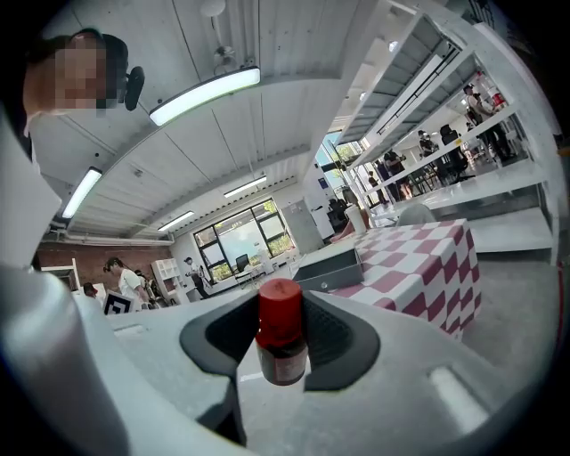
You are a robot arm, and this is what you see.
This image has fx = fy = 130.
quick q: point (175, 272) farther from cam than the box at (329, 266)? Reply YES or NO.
YES.
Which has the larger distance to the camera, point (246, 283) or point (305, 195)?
Point (305, 195).
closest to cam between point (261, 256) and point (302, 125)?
Point (302, 125).
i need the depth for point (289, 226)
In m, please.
4.50m.
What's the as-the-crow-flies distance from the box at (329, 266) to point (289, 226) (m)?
4.00m.
